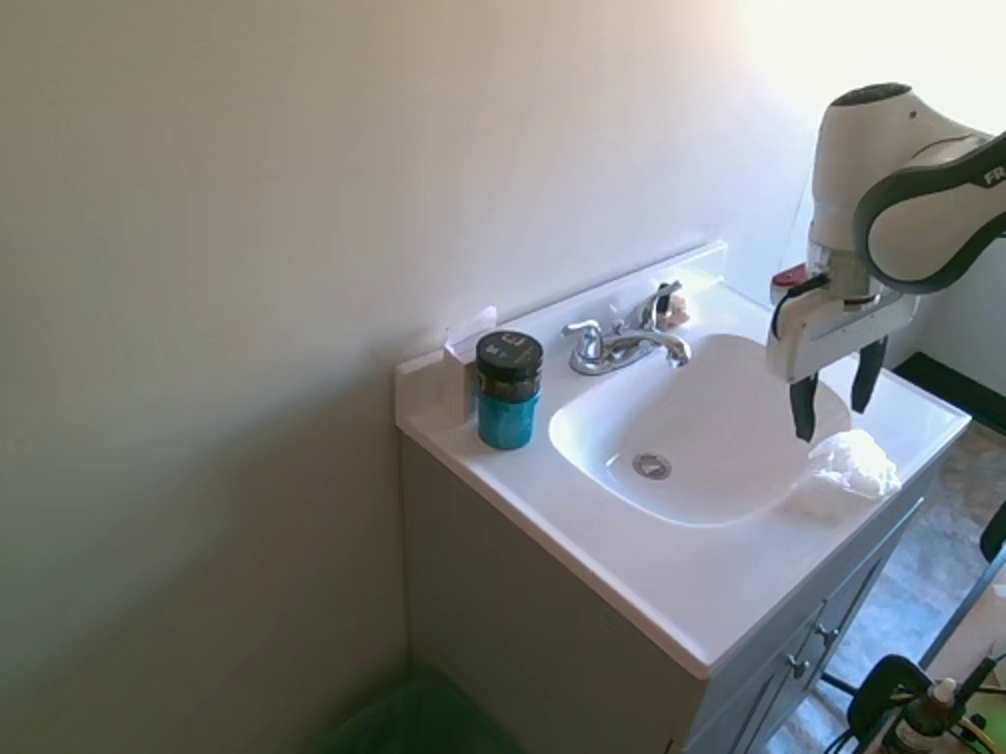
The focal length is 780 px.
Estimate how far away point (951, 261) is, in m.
0.593
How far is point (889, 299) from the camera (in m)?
0.811
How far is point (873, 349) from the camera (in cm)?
84.6
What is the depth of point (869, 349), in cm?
85.0
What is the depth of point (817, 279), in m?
0.754
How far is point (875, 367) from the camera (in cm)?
86.4
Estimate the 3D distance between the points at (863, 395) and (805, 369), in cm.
14.3
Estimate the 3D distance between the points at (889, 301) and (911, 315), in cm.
4.7
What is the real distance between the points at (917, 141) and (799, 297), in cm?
16.0
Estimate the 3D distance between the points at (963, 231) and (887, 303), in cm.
23.6
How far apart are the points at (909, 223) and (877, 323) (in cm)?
23.3
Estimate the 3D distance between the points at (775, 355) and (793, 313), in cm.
4.5
